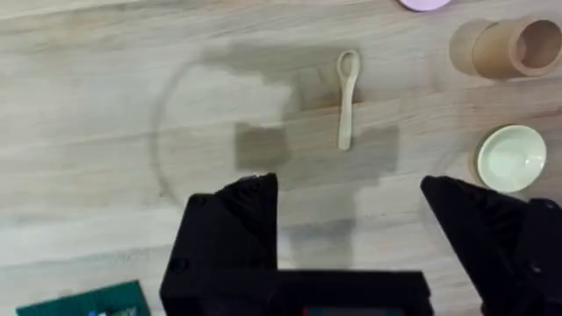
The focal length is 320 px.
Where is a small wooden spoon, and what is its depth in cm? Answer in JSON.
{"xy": [346, 96], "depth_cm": 36.2}
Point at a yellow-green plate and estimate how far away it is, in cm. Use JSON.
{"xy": [511, 158], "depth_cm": 37.8}
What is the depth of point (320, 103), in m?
0.36
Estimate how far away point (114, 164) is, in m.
0.37
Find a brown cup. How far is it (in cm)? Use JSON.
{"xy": [508, 48], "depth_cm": 30.2}
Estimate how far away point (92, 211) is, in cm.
38.4
